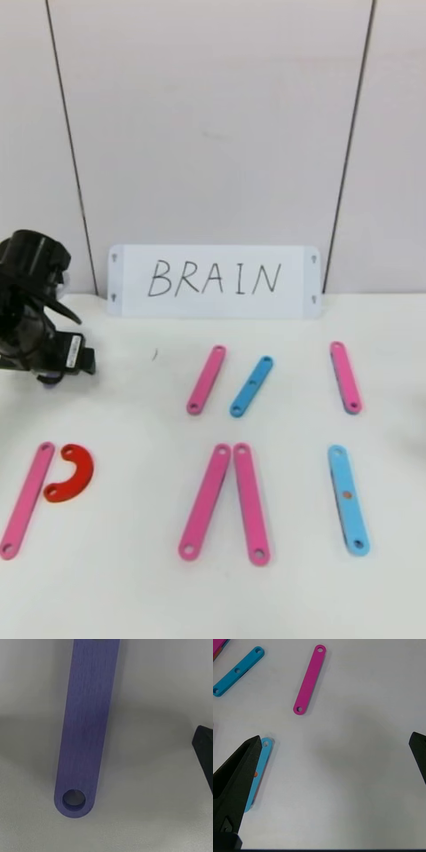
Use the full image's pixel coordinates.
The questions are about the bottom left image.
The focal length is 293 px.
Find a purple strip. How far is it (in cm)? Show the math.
Pixel: (88, 712)
Opposite edges: (65, 708), (109, 713)
Size in pixels = √((109 − 65)² + (713 − 708)²) = 44 px
Physical size ≈ 1.8 cm
Distance = focal length × physical size / size in pixels = 293 × 1.8 / 44 = 12.0 cm
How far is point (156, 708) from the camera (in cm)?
12.6
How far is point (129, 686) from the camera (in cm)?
12.5
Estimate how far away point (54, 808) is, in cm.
13.7
